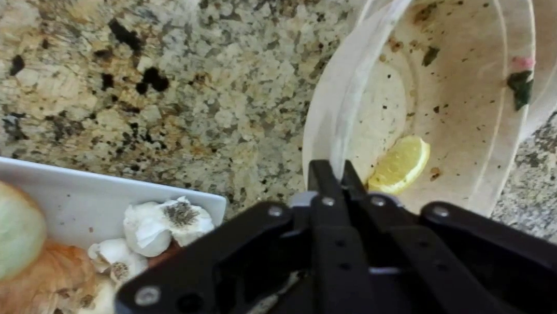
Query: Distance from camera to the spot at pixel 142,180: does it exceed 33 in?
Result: no
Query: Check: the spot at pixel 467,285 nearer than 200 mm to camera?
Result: yes
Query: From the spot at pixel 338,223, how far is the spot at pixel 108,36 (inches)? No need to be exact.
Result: ~11 in
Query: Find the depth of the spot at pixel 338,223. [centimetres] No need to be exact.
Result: ~12 cm
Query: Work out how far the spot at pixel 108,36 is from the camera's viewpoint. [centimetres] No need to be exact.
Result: ~30 cm
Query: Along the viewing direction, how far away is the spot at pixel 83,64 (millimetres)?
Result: ~308 mm
